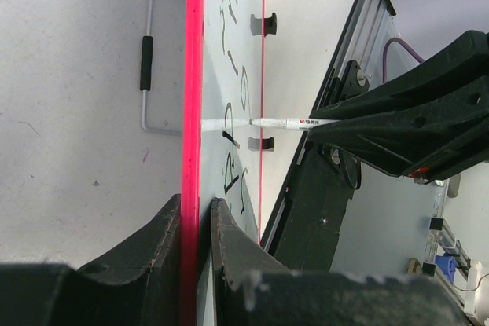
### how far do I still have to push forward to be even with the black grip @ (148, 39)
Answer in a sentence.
The approach-axis offset between the TCP and the black grip @ (148, 39) is 22.5 centimeters.

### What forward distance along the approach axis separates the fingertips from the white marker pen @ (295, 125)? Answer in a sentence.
The axial distance from the jaws to the white marker pen @ (295, 125) is 12.0 centimeters.

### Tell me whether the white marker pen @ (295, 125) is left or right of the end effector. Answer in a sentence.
The lateral correction needed for the white marker pen @ (295, 125) is to the right.

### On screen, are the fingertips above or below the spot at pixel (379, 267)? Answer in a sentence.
The fingertips appear above the spot at pixel (379, 267) in the image.

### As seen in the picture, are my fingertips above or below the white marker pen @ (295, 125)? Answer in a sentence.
In the picture, the fingertips are below the white marker pen @ (295, 125).

